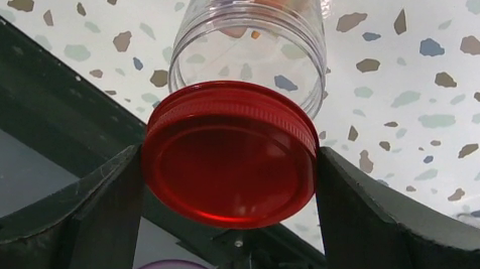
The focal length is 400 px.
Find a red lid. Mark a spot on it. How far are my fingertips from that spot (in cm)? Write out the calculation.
Where the fingertips would meet: pixel (230, 152), depth ~ 14.9 cm
Red lid: pixel (231, 146), depth ~ 13.3 cm
Ahead = object depth - fingertip depth = 13.3 - 14.9 = -1.6 cm
Right of the fingertips ~ 0.1 cm
Down from the fingertips ~ -0.4 cm
Total distance = sqrt(ahead**2 + right**2 + down**2) = sqrt((-1.6)**2 + 0.1**2 + (-0.4)**2) = 1.7 cm
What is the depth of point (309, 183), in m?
0.136
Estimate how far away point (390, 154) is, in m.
0.341
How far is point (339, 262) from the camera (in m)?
0.112
